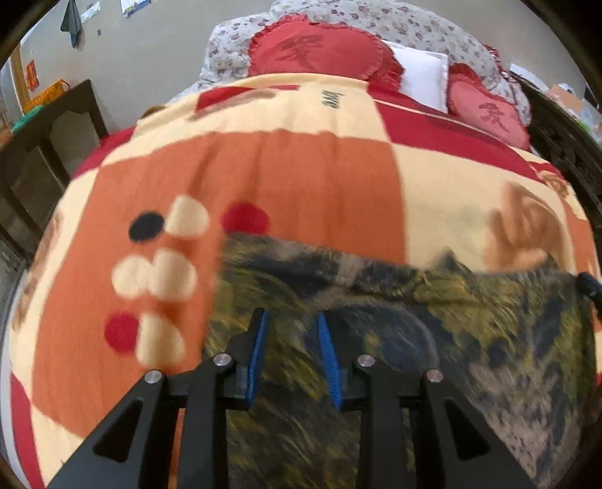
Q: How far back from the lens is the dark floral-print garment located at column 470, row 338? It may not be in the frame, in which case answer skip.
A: 10.7 cm
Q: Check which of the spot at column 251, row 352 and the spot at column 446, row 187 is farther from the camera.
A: the spot at column 446, row 187
